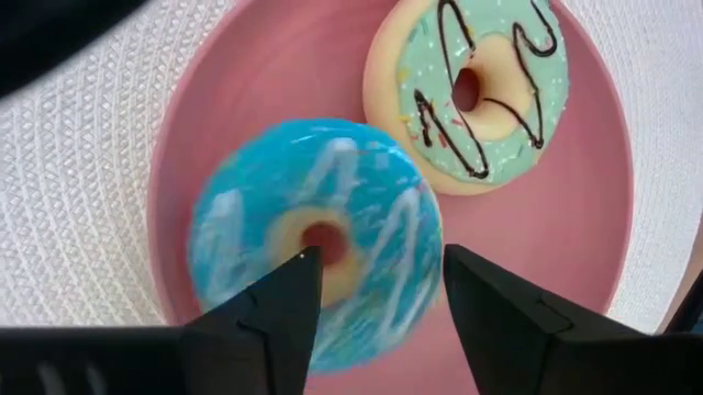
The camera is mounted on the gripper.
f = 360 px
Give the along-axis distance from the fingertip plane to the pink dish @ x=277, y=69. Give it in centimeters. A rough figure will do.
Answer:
around 4 cm
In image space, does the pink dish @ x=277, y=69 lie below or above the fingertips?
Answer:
above
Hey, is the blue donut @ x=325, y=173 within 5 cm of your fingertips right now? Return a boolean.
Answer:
true
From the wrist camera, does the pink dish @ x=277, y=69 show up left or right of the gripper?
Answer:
left
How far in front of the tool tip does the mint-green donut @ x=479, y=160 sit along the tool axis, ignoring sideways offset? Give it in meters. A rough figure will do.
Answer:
around 0.03 m
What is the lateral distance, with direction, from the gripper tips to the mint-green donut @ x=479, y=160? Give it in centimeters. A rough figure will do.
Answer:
3 cm to the right
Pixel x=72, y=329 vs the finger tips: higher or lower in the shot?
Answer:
lower
